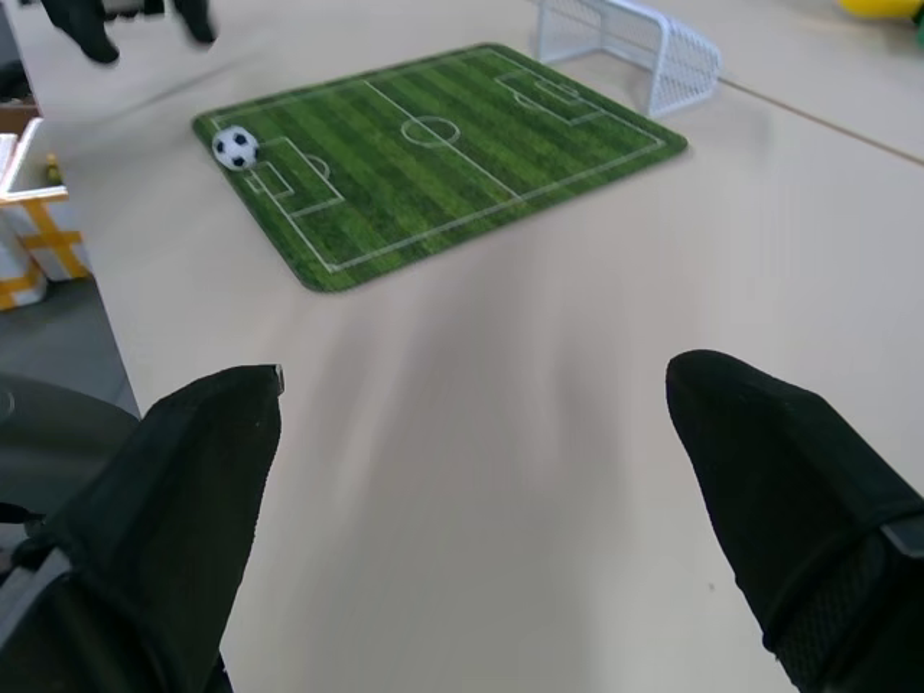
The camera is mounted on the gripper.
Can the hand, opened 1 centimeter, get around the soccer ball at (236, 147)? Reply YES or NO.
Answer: NO
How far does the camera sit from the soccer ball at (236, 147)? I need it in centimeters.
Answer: 30.6
